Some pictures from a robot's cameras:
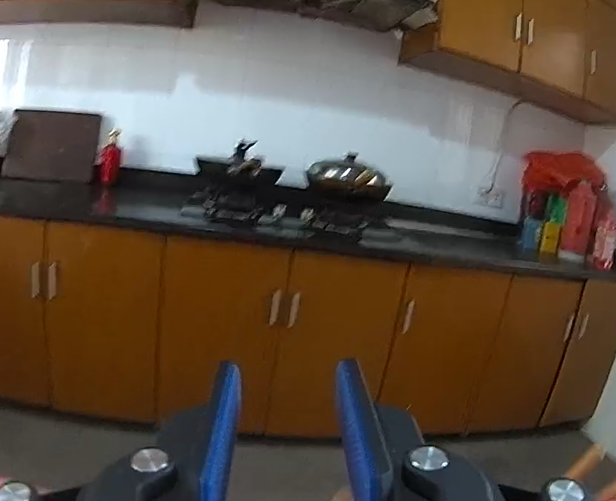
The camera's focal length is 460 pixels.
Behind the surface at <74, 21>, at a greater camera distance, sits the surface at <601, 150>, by thirty-nine centimetres.
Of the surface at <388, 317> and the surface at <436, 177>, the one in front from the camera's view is the surface at <388, 317>.
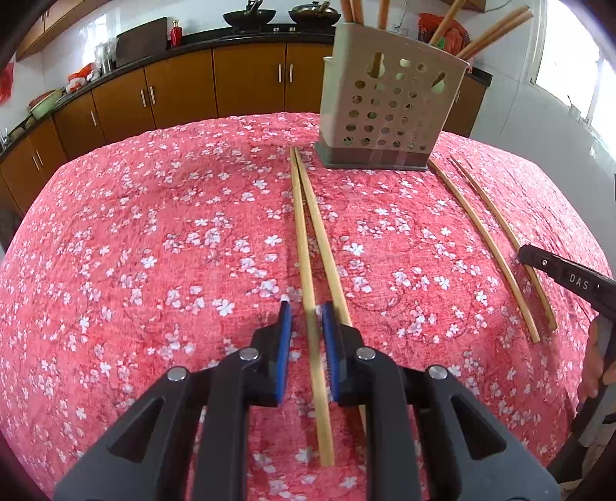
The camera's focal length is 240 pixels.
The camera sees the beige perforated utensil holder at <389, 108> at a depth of eighteen centimetres.
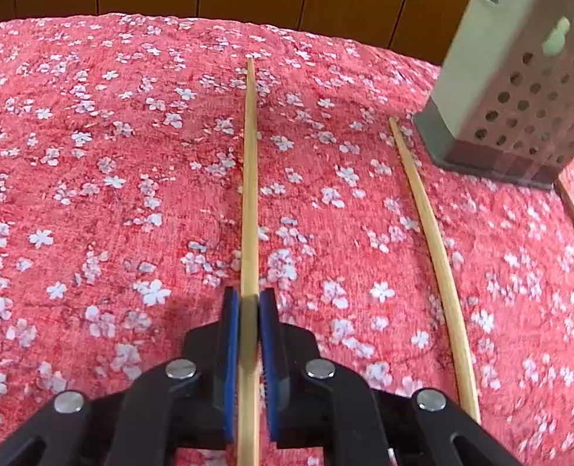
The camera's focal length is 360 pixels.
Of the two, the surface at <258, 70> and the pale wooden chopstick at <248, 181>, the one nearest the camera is the pale wooden chopstick at <248, 181>.
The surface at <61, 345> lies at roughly eleven centimetres from the camera.
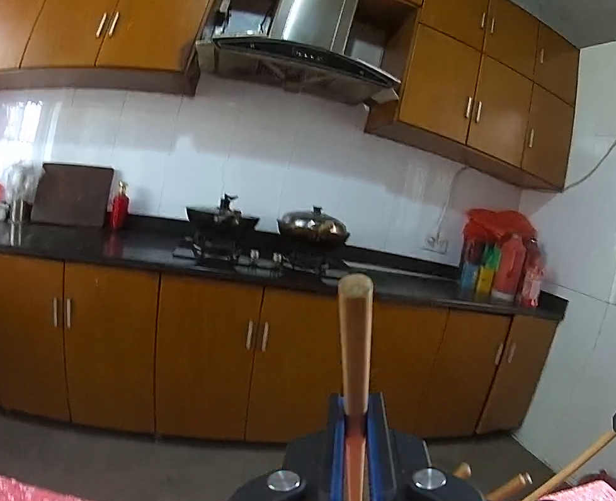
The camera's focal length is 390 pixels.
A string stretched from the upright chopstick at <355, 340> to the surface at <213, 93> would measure one hundred ninety-five centimetres.
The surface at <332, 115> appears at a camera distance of one hundred ninety-three centimetres.
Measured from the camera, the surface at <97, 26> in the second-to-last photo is twenty-four centimetres away.
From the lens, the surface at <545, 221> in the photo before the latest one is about twenty-one centimetres away.
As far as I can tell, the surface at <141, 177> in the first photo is one hundred seventy-seven centimetres from the camera.
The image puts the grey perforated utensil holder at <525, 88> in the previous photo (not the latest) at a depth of sixteen centimetres.
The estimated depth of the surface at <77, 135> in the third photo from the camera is seventeen centimetres.
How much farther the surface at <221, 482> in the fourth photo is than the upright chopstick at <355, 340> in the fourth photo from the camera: one hundred sixteen centimetres.
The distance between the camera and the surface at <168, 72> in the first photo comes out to one hundred seventy-two centimetres.
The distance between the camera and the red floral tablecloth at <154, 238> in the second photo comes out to sixteen centimetres.
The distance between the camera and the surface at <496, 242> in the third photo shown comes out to eighteen centimetres.
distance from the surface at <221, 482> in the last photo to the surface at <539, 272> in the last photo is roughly one hundred eighty-two centimetres
